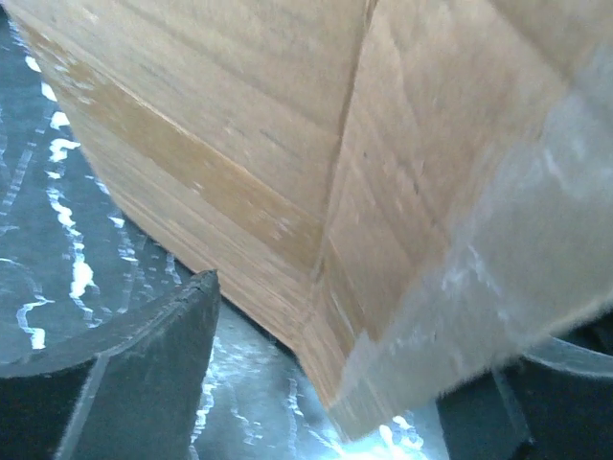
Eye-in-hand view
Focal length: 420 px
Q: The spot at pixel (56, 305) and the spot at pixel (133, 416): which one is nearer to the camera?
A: the spot at pixel (133, 416)
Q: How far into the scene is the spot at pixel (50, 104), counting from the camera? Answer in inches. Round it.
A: about 15 inches
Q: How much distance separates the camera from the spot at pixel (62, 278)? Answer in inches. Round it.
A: about 13 inches
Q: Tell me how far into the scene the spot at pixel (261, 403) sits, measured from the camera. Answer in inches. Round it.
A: about 12 inches
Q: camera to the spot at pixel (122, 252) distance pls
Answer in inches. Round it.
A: about 14 inches
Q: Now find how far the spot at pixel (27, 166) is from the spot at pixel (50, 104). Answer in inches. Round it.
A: about 3 inches
